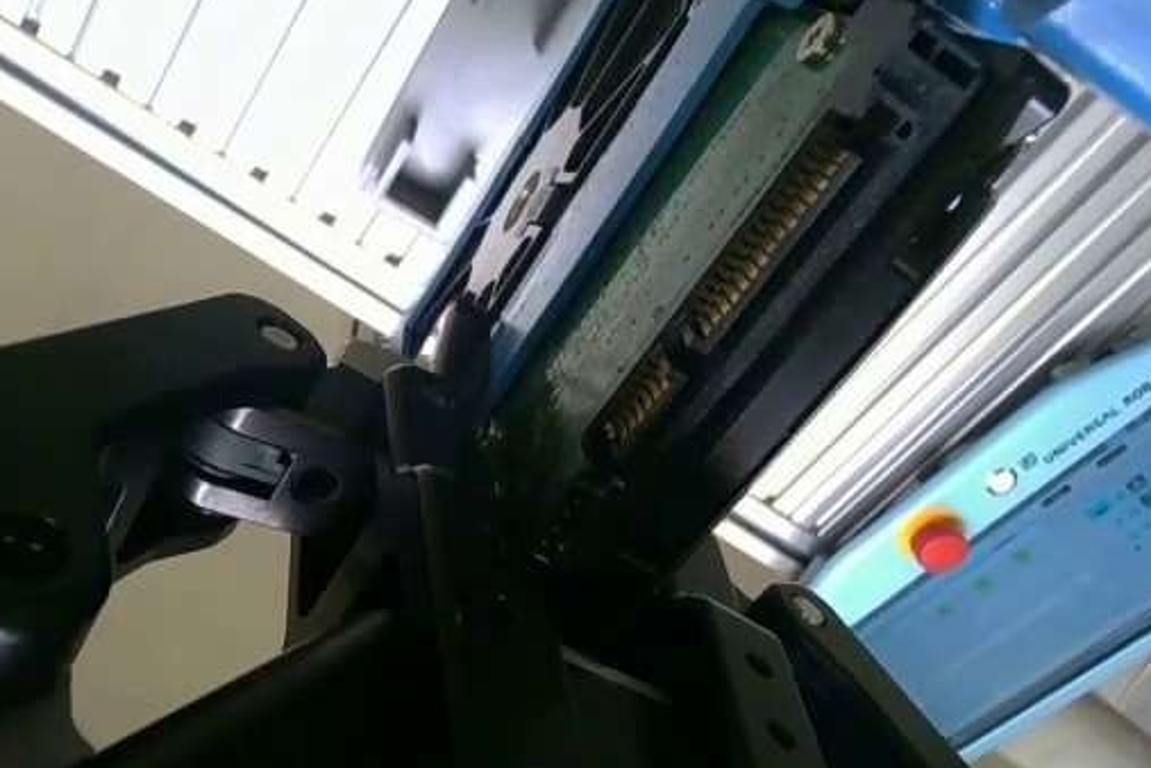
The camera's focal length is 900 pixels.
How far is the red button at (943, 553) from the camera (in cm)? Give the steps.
Physical size ≈ 3.1 cm
Edge pixels: (928, 523), (953, 571)
Size in the image = √((953 − 928)² + (571 − 523)²) = 54 px
Distance from the camera = focal length × physical size ÷ size in the image = 900 × 3.1 ÷ 54 = 51.7 cm
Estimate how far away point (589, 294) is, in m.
0.12
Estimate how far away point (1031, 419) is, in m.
0.49
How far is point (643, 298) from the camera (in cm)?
11.1
